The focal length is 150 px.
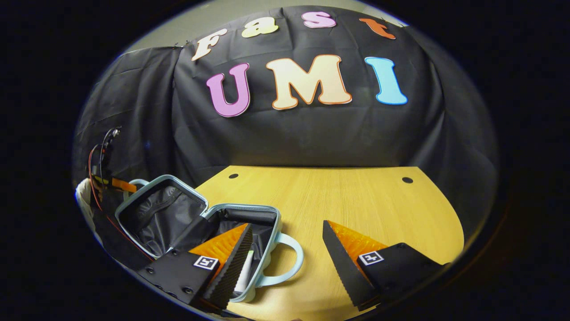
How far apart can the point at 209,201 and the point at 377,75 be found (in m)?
0.991

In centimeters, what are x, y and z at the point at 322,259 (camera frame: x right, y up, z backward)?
(8.8, -24.8, -24.9)

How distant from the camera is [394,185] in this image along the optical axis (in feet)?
1.510

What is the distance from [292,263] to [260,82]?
2.503ft

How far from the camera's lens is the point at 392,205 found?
36.5cm

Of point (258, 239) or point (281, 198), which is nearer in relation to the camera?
point (258, 239)

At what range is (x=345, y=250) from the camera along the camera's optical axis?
0.082 meters

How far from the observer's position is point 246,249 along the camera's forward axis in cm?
11.0

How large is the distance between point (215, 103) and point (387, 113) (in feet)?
2.824

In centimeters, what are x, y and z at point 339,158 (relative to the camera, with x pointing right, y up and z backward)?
(26.1, 2.9, -63.8)

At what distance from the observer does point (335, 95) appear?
0.515m

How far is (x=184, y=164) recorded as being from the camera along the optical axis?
0.867m

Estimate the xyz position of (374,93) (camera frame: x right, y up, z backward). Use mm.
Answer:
(398, 351, -467)

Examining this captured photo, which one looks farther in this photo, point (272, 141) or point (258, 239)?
point (272, 141)

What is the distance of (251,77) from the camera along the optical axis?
0.555 meters

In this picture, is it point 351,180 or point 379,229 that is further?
point 351,180

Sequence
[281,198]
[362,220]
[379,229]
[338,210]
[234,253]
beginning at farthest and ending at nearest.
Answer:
[281,198] → [338,210] → [362,220] → [379,229] → [234,253]

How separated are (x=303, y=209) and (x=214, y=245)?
1.222ft

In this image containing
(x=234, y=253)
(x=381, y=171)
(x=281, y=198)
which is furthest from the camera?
(x=381, y=171)

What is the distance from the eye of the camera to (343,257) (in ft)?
0.256

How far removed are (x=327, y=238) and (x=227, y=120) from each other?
2.407 feet

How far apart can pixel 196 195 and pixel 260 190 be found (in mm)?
256

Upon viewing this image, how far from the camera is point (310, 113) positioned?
0.575 metres
